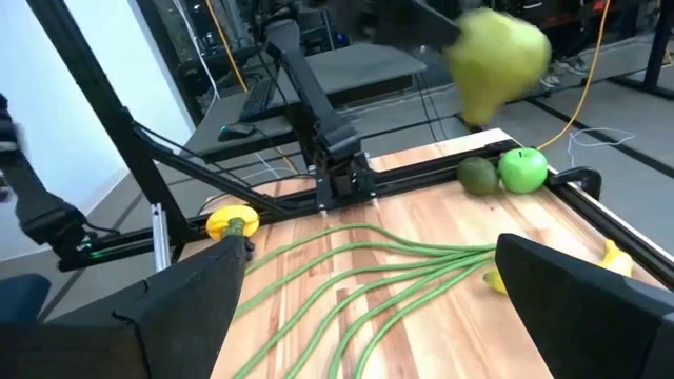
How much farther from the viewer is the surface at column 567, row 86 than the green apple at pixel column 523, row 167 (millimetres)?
2469

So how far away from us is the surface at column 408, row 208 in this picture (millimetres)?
658

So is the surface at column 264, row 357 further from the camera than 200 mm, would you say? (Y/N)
Y

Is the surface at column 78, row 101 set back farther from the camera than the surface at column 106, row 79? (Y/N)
Y

